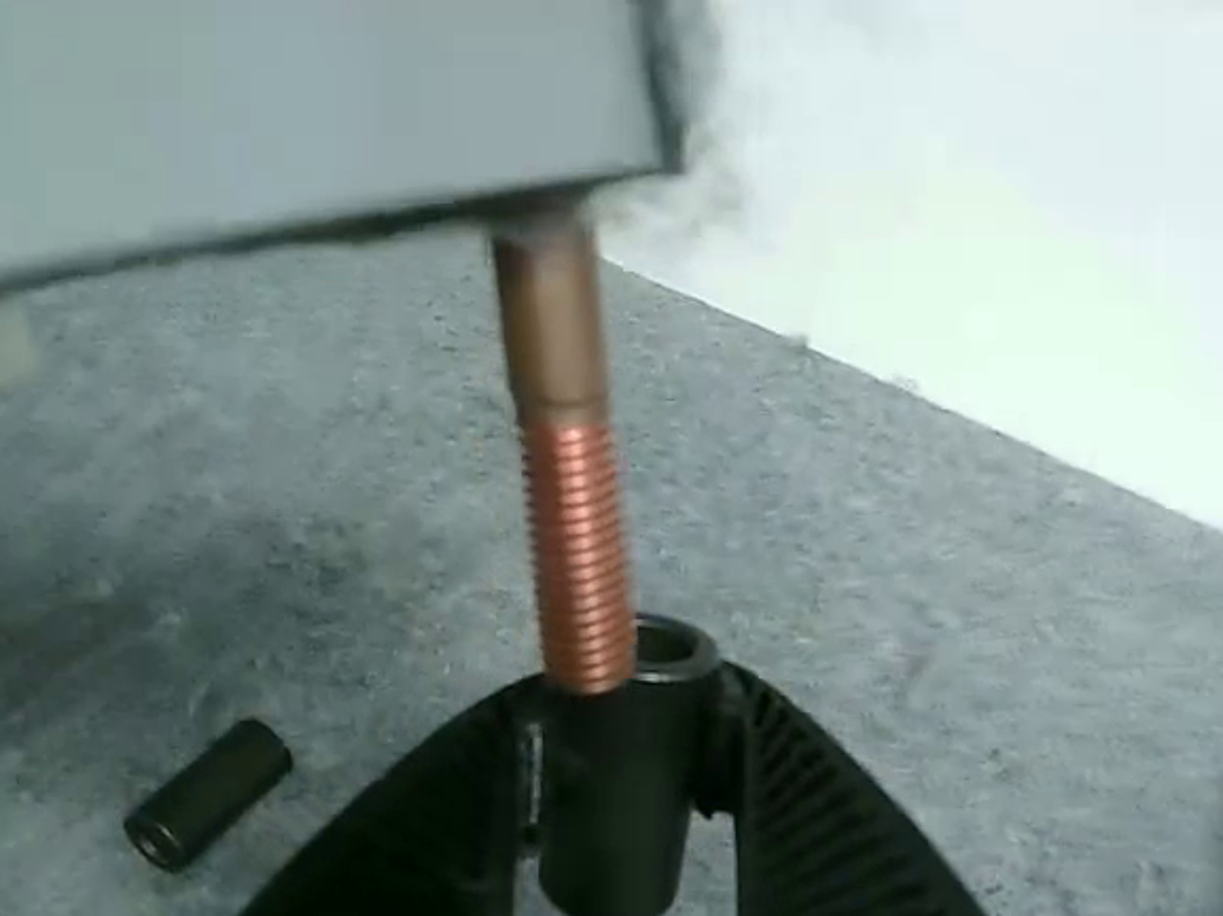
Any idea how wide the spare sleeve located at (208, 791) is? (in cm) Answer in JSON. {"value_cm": 1.7}
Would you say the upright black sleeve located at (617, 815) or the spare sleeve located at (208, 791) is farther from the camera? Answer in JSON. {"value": "spare sleeve"}
